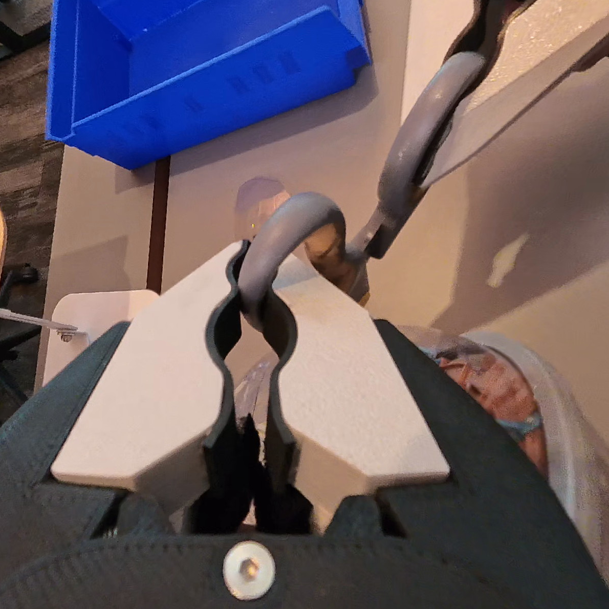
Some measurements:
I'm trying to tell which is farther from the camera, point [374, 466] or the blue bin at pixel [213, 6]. The more distant is the blue bin at pixel [213, 6].
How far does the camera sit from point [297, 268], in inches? It's 4.5 inches away.
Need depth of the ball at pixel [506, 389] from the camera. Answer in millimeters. It's 220 millimeters away.
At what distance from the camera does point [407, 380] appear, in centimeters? Roughly 8.4 centimeters from the viewpoint.
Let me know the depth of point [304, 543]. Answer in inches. I'd estimate 2.1 inches.
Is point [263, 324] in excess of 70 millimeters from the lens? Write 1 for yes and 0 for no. 1
